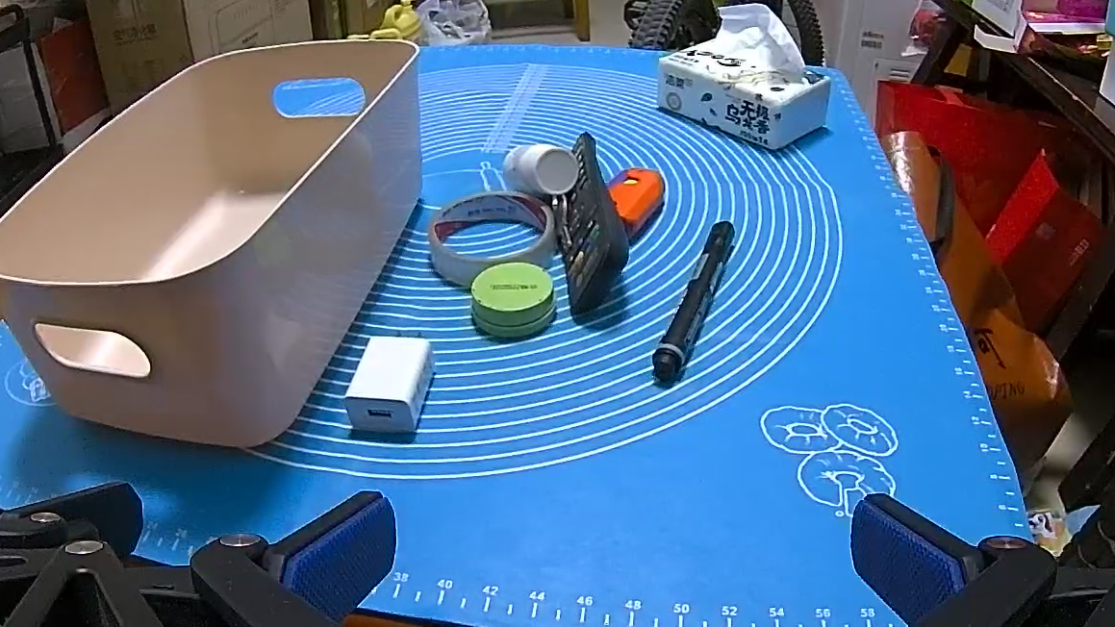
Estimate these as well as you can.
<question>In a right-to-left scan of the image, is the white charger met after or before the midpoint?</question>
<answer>After</answer>
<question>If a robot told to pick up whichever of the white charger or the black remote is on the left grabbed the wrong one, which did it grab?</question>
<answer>The black remote</answer>
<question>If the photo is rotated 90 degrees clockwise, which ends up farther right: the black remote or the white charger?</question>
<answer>The black remote</answer>
